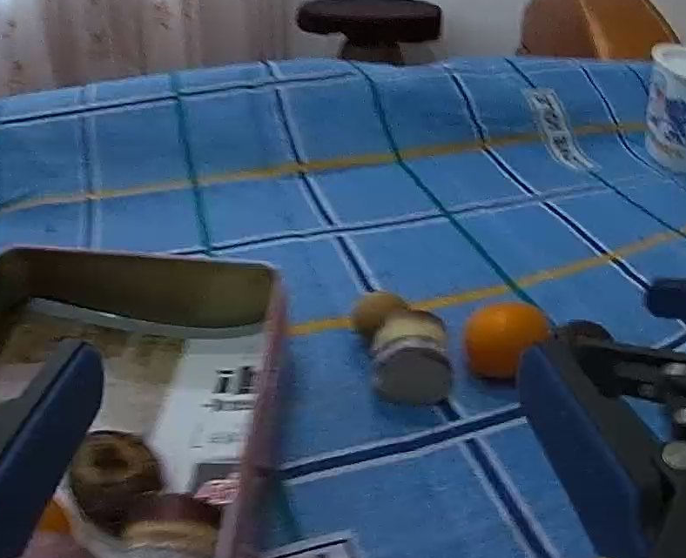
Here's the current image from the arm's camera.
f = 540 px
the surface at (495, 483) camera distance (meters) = 0.192
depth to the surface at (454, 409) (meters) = 0.221
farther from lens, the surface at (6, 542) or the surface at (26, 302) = surface at (26, 302)
